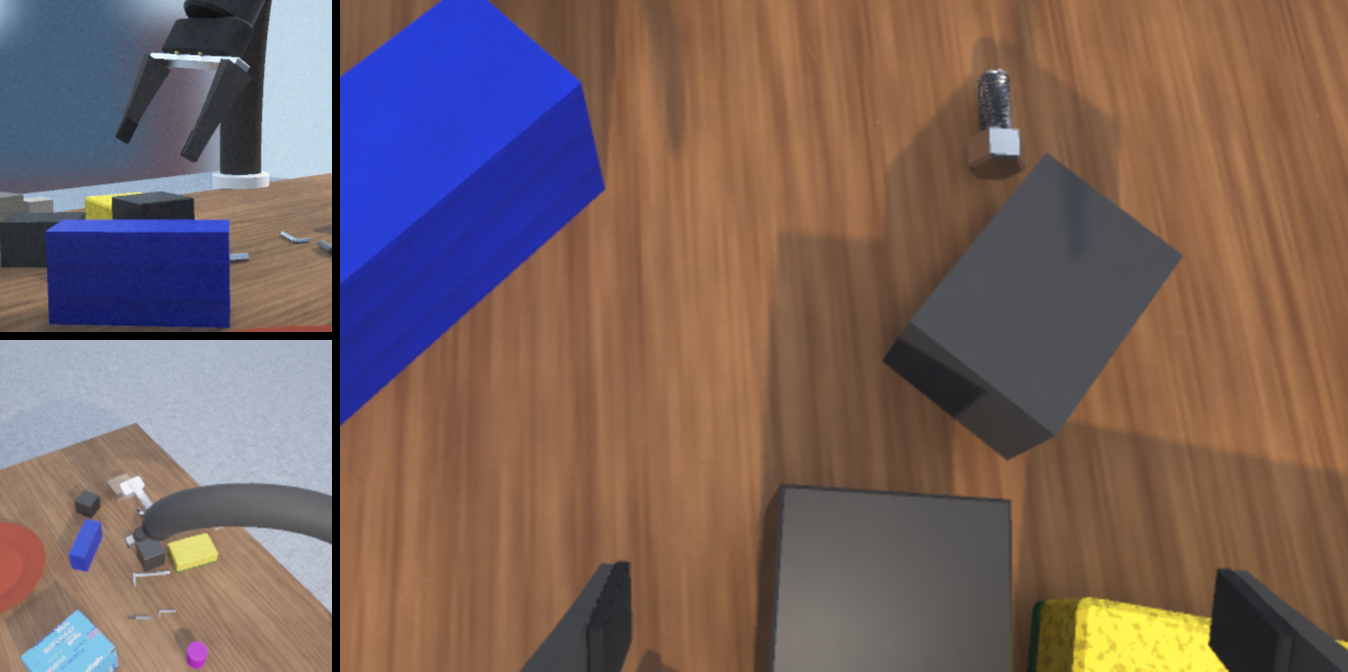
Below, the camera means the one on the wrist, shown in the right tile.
1. How do I reposition the tool tip sideways and up or down so it's aimed at the bolt?
(A) right 0.037 m / down 0.078 m
(B) left 0.037 m / down 0.078 m
(C) right 0.037 m / up 0.078 m
(D) left 0.037 m / up 0.078 m
C
2. The gripper should point straight at the block at <1033, 310>. How far must it move in each in-plane direction?
(A) right 0.038 m / down 0.034 m
(B) left 0.038 m / up 0.034 m
(C) right 0.038 m / up 0.034 m
(D) left 0.038 m / down 0.034 m
C
3. Advance the TCP 0.02 m along its approach direction: would it remain short of the cube at <885, 583>?
(A) Yes
(B) No
A
4. For alignment with the cube at <885, 583>, what lateral step should the arm take (m)?
left 0.003 m
5. Estimate the camera's range to the bolt.
(A) 0.573 m
(B) 0.275 m
B
